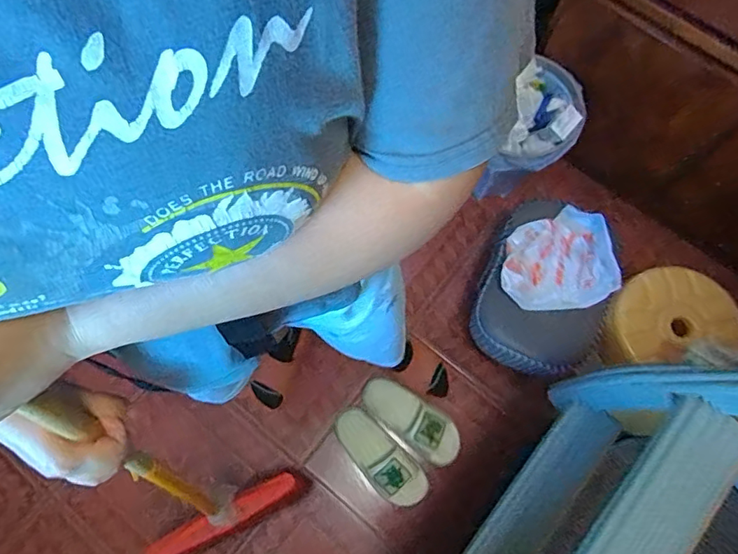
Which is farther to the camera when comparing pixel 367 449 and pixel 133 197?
pixel 367 449

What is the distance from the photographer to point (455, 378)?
3.992 feet

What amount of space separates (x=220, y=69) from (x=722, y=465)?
641 mm

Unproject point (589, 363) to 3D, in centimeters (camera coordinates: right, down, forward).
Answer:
(43.2, 17.0, 102.0)

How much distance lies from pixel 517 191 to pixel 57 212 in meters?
1.284

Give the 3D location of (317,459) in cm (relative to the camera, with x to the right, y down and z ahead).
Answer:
(-11.9, 41.7, 116.8)

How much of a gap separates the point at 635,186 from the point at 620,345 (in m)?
0.552

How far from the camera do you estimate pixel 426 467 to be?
1.159m

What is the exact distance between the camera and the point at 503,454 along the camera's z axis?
1.152 meters

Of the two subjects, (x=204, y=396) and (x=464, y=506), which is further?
(x=464, y=506)

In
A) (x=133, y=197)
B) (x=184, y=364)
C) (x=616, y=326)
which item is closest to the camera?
(x=133, y=197)

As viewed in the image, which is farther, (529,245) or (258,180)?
(529,245)

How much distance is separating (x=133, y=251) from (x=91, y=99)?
59mm

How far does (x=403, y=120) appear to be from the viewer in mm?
214

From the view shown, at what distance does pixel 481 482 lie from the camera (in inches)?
45.10

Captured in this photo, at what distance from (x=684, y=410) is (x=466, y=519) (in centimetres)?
66.7

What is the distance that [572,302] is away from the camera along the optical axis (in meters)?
1.050

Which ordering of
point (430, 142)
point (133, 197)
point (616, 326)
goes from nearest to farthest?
point (133, 197)
point (430, 142)
point (616, 326)

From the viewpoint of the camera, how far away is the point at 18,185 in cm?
16.1

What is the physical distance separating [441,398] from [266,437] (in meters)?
0.416

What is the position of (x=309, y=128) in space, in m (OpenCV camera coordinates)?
(-0.022, -0.054, 0.185)

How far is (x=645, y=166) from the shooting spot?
4.346ft

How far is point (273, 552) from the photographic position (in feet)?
3.602
